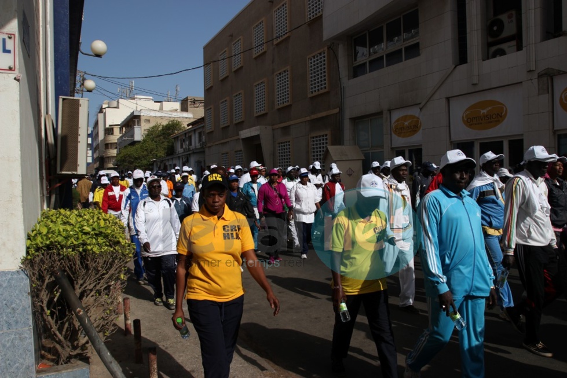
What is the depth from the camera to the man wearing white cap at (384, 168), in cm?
953.9
